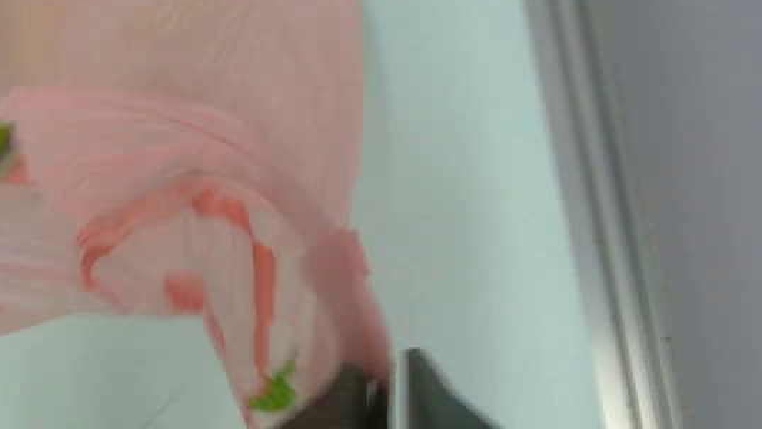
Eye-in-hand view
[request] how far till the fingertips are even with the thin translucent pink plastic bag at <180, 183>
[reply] 12.4 cm
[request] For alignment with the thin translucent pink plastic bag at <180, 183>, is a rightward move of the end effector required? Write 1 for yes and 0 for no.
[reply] 0
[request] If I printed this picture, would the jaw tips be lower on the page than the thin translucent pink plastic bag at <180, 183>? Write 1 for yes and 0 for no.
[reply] 1
